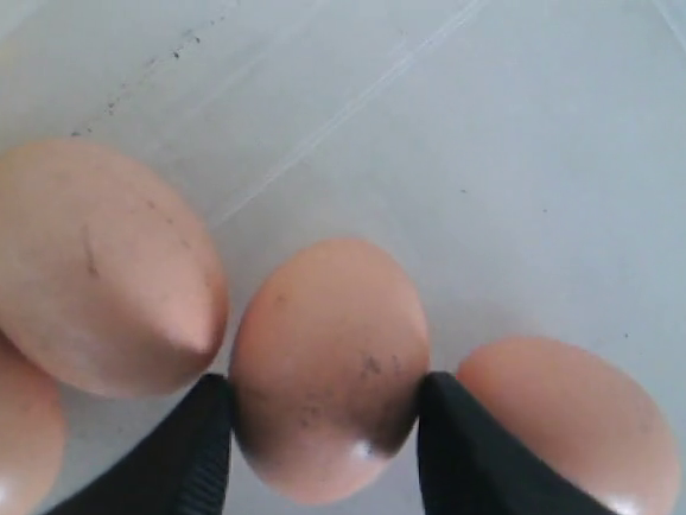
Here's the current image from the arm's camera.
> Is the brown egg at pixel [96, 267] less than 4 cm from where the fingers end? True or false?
False.
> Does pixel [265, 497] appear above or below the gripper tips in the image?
Below.
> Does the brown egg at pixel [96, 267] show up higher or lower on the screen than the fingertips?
Higher.
